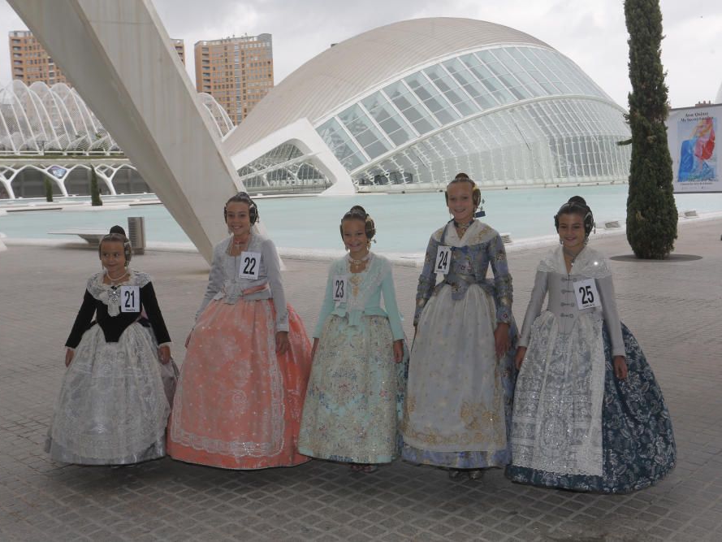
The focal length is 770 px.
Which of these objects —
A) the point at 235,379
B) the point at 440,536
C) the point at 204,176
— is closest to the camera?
the point at 440,536

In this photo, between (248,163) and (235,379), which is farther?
(248,163)

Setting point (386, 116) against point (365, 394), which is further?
point (386, 116)

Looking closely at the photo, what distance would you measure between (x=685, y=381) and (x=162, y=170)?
7.39m

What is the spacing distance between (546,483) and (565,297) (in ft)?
2.76

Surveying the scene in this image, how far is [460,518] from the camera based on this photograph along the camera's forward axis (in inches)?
130

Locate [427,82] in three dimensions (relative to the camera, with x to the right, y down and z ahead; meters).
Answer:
(3.38, -9.55, 39.15)

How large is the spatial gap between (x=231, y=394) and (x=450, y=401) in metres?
1.04

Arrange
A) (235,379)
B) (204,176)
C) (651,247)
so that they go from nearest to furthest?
(235,379) → (204,176) → (651,247)

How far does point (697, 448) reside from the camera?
13.4 ft

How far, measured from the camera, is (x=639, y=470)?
3.32 meters

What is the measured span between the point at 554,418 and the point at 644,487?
1.58 ft

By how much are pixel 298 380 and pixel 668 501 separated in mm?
1774

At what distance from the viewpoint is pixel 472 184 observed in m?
3.73

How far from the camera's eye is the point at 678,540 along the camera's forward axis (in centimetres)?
302

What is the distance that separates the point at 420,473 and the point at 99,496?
1.54 m

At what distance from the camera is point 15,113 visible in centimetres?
6415

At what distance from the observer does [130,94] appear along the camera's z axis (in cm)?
950

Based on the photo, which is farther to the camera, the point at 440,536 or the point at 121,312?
the point at 121,312

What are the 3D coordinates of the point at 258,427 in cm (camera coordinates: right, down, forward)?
(-49, 74, 366)

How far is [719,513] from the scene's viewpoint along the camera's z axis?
3270mm

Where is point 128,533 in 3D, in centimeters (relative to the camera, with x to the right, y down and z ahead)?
(-97, 109, 321)

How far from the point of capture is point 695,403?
15.9 ft
